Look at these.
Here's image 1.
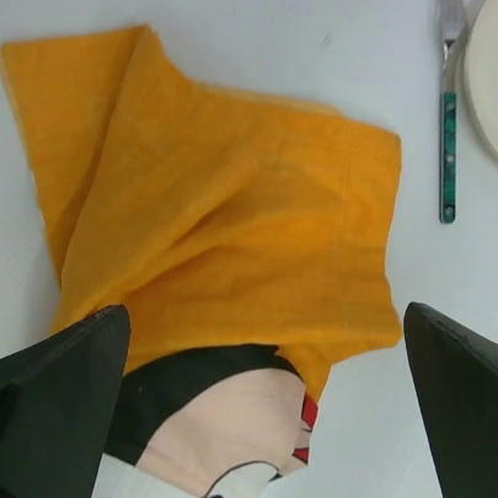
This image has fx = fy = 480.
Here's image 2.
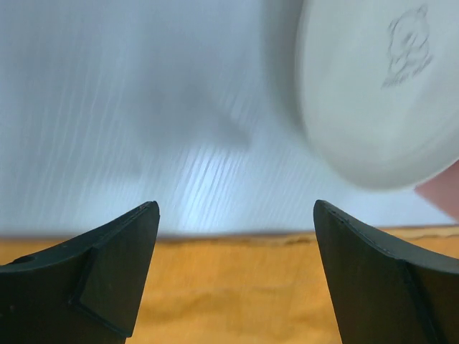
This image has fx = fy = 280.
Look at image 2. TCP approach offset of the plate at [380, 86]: 9.0 cm
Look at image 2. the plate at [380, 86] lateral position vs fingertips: Right: 10.1 cm
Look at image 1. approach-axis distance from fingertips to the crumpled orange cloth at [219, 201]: 15.4 cm
